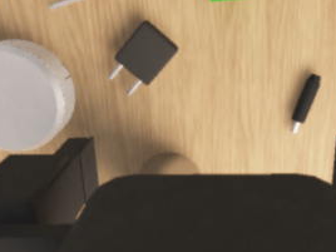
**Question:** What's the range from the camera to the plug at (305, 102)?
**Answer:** about 32.6 cm

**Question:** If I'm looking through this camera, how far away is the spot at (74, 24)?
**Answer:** about 33.7 cm

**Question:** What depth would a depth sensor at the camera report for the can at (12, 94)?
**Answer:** about 32.4 cm

